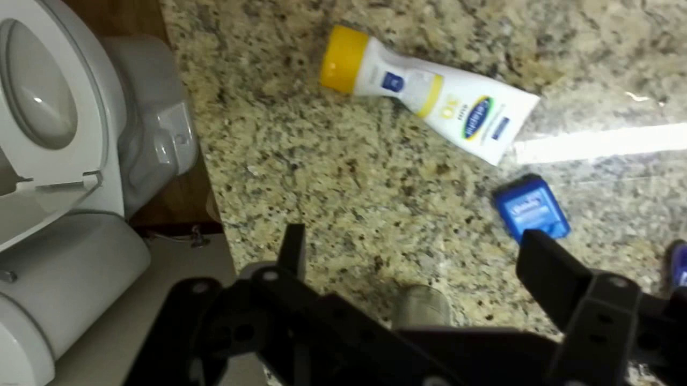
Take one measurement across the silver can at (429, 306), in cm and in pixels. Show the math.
Physical size: about 5.0 cm
Endpoints: (395, 307), (449, 306)
Size in pixels = sqrt((449 - 395)^2 + (307 - 306)^2) = 54 px
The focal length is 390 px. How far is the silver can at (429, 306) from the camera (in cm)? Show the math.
Distance from the camera = focal length * physical size / size in pixels = 390 * 5.0 / 54 = 36.1 cm
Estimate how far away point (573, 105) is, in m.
0.30
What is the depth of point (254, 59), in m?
0.35
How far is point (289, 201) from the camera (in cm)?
38.5
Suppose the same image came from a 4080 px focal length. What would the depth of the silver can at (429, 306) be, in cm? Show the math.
Distance from the camera = focal length * physical size / size in pixels = 4080 * 5.0 / 54 = 377.8 cm
